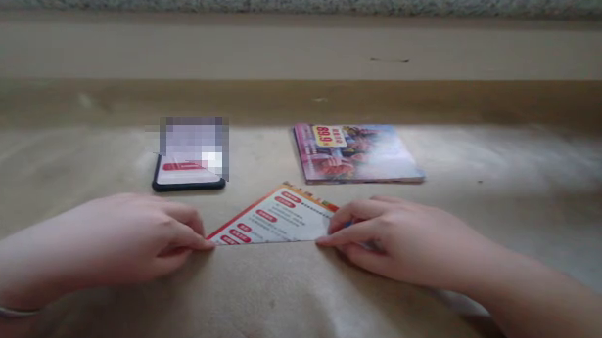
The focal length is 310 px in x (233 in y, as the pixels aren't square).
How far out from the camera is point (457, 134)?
478mm

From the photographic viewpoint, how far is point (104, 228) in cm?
17.9

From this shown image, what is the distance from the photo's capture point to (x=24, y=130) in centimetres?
39.8

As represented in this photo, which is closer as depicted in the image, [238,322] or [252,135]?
[238,322]

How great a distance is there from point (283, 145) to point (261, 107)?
11.3cm

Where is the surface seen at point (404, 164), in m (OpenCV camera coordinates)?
(0.124, -0.005, 0.401)

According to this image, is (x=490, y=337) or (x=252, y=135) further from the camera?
(x=252, y=135)

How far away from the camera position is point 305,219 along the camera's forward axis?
31.4cm

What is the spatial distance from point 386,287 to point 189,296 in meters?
0.167

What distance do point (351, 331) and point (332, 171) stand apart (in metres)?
0.221

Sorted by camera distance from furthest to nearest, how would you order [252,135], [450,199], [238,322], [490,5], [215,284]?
1. [490,5]
2. [252,135]
3. [450,199]
4. [215,284]
5. [238,322]

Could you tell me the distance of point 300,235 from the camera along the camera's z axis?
0.975 feet

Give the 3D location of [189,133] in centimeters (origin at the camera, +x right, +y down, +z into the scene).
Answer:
(-14.7, -6.2, 41.0)

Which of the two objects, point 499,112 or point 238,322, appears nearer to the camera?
point 238,322

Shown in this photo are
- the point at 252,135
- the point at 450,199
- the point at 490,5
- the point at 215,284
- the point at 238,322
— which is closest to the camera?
the point at 238,322

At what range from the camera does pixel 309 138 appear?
1.404 ft

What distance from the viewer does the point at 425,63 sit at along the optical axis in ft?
1.964

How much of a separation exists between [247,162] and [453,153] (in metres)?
0.268

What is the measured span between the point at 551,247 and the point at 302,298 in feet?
0.810

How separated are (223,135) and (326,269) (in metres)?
0.259

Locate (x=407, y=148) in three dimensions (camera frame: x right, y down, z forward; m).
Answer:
(0.138, -0.034, 0.435)

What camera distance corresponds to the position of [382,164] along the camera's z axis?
0.398 metres

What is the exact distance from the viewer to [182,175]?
34.2 cm
